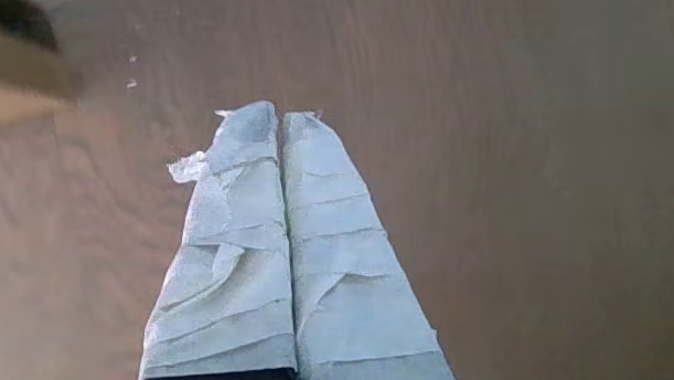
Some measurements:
**Along the viewing direction, how far away is the spot at pixel x=110, y=23?**
Approximately 60.9 cm.

**What's the distance to the spot at pixel x=40, y=198 from the camera position?**
Around 61.1 cm.

**Quick one: depth of the spot at pixel x=35, y=276?**
It's roughly 61.4 cm from the lens.

**Range to the spot at pixel x=455, y=251?**
It's about 64.1 cm away.

